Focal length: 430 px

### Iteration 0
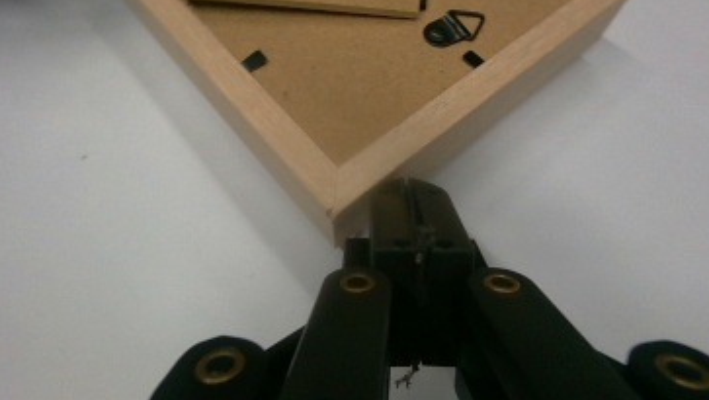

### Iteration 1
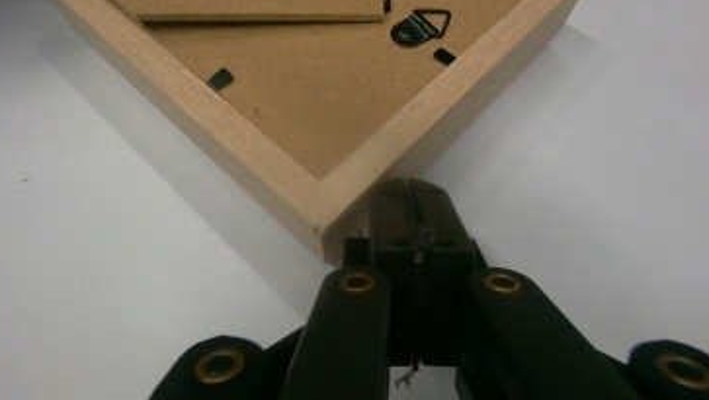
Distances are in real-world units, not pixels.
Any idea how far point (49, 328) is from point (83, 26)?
about 3.4 inches
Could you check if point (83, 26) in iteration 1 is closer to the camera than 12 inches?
yes
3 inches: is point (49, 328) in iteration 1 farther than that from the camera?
yes
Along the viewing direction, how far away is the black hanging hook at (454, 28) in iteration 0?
about 4.9 inches
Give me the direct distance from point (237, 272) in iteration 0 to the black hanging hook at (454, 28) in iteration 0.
about 3.8 inches
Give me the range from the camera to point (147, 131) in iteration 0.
about 5.5 inches
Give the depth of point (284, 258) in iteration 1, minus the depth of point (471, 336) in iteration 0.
1.9 inches
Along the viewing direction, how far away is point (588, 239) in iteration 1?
about 4.8 inches
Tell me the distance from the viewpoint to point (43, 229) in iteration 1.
about 4.8 inches
